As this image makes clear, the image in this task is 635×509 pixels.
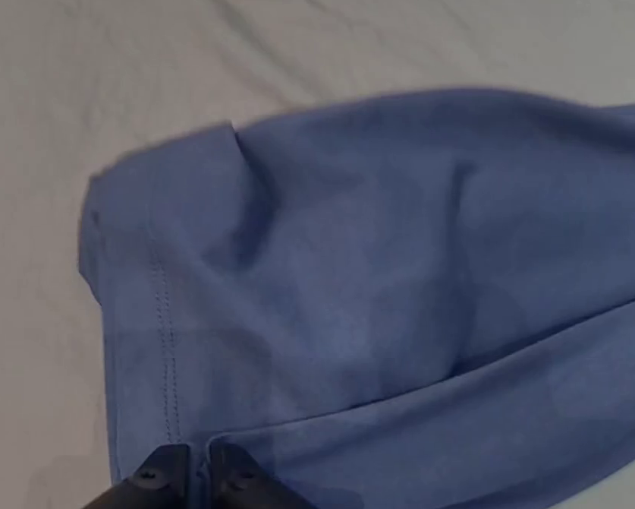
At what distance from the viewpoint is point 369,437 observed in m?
0.127

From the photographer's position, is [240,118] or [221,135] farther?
[240,118]

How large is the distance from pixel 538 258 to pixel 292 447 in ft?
0.395

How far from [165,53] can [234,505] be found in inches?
8.73

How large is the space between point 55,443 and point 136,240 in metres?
0.080

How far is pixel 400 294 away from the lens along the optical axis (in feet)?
0.482

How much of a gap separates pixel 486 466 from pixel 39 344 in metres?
0.166

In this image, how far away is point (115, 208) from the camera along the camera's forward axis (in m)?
0.151

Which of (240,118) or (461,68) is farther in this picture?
(461,68)

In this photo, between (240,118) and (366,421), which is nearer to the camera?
(366,421)

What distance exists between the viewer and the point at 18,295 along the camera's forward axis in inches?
5.66

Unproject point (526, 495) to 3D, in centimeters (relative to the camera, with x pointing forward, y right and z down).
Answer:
(12.9, 7.9, 8.2)

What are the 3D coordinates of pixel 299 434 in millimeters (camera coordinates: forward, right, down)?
(124, -4, 54)

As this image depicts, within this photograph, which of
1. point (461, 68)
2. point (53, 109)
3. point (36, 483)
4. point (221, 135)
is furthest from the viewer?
point (461, 68)

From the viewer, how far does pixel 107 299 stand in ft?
0.453

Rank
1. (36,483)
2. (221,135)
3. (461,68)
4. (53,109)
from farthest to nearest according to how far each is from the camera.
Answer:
(461,68) > (53,109) > (221,135) > (36,483)

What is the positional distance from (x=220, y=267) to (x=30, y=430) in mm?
92

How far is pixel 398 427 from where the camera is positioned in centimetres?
12.9

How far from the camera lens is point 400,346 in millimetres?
141

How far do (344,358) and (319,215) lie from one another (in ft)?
0.173

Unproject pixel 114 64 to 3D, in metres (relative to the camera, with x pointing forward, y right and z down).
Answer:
(0.207, -0.108, -0.108)

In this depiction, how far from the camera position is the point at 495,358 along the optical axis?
14.8 centimetres

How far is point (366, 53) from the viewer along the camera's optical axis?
0.219 meters
